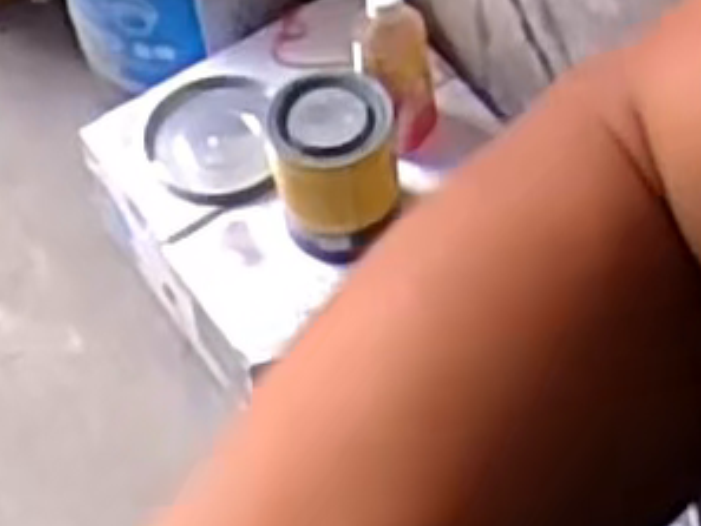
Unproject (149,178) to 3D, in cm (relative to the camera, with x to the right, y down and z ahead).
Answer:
(-18.5, -7.9, 151.8)

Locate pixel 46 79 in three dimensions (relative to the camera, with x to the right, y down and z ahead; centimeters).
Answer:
(-33.3, -20.2, 179.7)

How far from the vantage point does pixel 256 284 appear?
57.21 inches

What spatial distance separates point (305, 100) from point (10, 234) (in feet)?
1.46

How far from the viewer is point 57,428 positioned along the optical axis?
1.57 meters

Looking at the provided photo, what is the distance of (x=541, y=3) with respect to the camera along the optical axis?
138.3 centimetres

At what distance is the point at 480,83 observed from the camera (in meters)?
1.57

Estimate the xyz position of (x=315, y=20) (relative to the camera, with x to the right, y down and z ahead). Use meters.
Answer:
(-0.035, -0.239, 1.592)

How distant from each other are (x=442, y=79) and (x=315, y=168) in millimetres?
260

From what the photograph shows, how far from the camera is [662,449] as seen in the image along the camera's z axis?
366mm

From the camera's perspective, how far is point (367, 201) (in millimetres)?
1403

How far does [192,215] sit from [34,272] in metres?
0.27

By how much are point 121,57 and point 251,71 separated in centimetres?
18.7

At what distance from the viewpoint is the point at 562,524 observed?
1.149 ft

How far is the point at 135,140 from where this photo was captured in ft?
5.04

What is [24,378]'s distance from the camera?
159.8cm

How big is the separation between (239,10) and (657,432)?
1.31m

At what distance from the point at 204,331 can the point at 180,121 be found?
0.683 ft
